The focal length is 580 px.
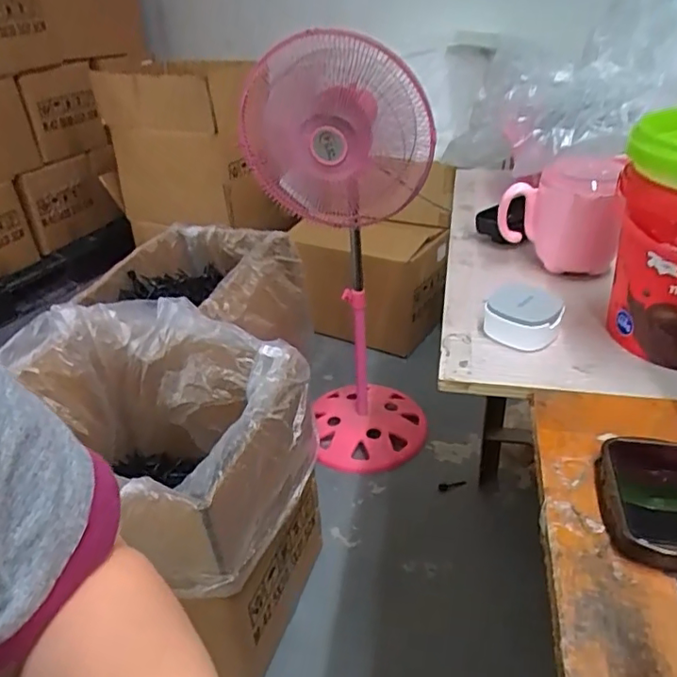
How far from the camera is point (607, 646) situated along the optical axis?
0.826ft

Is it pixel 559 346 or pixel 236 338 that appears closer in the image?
pixel 559 346

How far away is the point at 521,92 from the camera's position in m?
0.572

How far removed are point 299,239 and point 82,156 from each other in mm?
1113

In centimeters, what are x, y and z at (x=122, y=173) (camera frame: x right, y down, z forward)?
(-69.2, -52.9, 185.7)

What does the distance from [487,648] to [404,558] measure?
0.208m

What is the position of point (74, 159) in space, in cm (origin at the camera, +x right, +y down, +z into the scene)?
(-100.3, -68.0, 221.0)

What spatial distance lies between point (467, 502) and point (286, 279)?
2.023 ft

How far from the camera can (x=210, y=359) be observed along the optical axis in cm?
91.5

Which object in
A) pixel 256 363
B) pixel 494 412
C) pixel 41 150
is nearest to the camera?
pixel 256 363

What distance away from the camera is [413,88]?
884 mm

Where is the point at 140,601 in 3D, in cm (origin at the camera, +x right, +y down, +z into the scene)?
(-8.4, 11.2, 24.8)

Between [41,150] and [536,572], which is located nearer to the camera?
[536,572]

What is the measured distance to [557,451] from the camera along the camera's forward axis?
13.80 inches

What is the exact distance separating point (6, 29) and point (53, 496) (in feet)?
7.277

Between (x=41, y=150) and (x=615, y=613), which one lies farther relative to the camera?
(x=41, y=150)

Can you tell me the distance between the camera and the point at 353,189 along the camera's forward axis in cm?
101.5

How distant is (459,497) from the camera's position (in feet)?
4.010

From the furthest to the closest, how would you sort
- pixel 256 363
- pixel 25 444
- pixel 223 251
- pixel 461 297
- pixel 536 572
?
pixel 223 251 > pixel 536 572 > pixel 256 363 > pixel 461 297 > pixel 25 444

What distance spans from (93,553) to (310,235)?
1389mm

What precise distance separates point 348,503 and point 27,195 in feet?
5.657

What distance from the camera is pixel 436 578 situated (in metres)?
1.101

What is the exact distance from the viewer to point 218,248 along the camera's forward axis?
1406 millimetres
